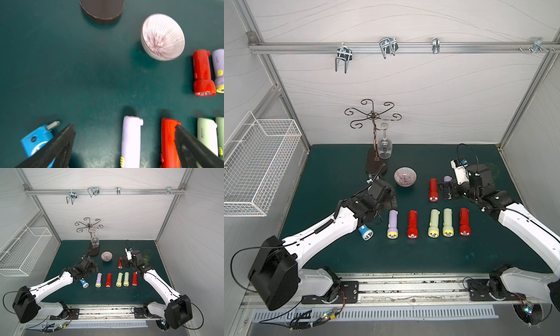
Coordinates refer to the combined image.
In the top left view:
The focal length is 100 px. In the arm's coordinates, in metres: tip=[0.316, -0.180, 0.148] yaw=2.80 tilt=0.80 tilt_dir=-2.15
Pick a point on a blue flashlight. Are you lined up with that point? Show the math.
Blue flashlight: at (35, 140)
Going straight down, the gripper lands at: (110, 117)
Error right in the image ≈ -0.120 m
Error up in the image ≈ -0.027 m
Image right, in the arm's axes = (cos(yaw), sin(yaw)) = (cos(2.80), sin(2.80)) = (-0.942, 0.335)
Image up, in the arm's axes = (-sin(yaw), cos(yaw)) = (-0.335, -0.942)
Move = error right × image right + error up × image up = -0.120 × (-0.942, 0.335) + (-0.027) × (-0.335, -0.942) = (0.122, -0.015) m
New position = tip + move = (0.316, -0.180) + (0.122, -0.015) = (0.438, -0.195) m
Length of the move = √(0.122² + (-0.015)²) = 0.123 m
Lined up (within 0.02 m)? 0.123 ≥ 0.02, so no
